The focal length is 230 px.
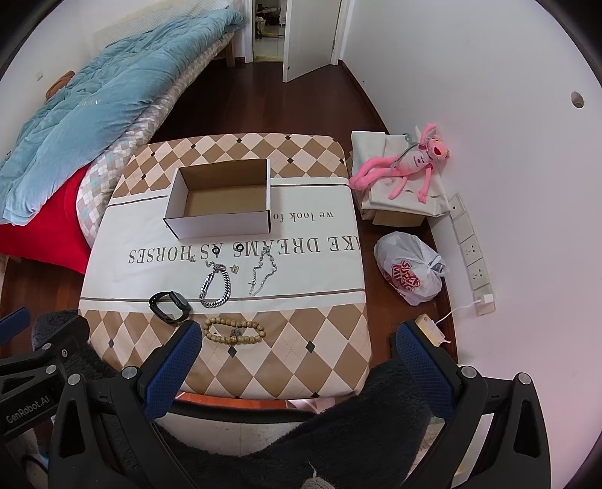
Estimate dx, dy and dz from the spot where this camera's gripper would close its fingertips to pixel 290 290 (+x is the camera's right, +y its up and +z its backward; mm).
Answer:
(-16, -21, -250)

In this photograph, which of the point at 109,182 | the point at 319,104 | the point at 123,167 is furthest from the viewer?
the point at 319,104

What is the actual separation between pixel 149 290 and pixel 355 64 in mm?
2167

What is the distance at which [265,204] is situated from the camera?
1.446 feet

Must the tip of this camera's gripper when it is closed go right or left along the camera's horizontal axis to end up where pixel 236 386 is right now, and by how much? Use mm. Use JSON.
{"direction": "left", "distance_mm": 97}

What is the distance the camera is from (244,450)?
27.2cm

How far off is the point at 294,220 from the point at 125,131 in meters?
0.651

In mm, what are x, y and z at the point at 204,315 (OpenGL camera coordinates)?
(-156, -97, -350)

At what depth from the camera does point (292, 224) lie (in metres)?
0.430

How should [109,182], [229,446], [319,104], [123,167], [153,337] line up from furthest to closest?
[319,104] > [123,167] > [109,182] > [153,337] > [229,446]

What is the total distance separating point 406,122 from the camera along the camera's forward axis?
95.6cm

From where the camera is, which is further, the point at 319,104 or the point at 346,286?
the point at 319,104

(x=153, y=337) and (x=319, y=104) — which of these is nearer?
(x=153, y=337)

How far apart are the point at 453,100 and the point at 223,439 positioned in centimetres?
118.7

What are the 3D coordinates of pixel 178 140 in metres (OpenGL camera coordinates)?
(-0.330, 0.315, -0.514)

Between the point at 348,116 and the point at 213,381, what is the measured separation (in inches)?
63.88

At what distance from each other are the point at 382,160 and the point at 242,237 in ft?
2.387

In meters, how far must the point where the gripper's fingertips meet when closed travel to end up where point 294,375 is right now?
0.244

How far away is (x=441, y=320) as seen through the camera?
2.639ft

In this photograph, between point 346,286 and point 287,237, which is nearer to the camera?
point 346,286

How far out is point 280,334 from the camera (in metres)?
0.349

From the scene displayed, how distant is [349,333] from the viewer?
0.357 meters

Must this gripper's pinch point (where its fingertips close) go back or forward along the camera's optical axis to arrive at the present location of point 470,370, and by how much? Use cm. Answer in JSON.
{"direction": "back", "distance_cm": 6.7}

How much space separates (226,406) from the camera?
33.3cm

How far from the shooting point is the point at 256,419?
31.3cm

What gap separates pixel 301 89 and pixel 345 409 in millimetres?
1944

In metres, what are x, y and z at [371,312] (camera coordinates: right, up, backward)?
(0.276, -0.218, -0.844)
